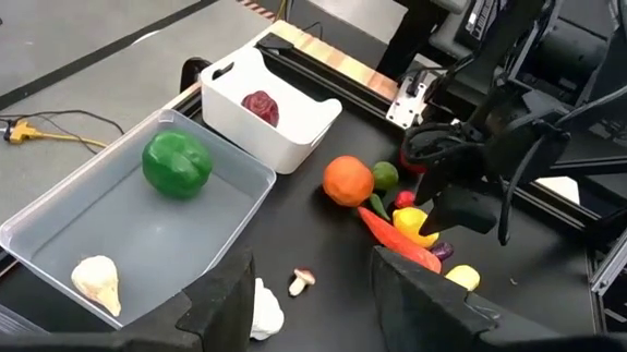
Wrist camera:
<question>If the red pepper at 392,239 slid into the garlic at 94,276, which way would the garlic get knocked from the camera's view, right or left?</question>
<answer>Left.</answer>
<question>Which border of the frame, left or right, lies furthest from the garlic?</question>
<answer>Right.</answer>
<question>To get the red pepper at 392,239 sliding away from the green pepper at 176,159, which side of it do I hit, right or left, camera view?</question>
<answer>Left.</answer>
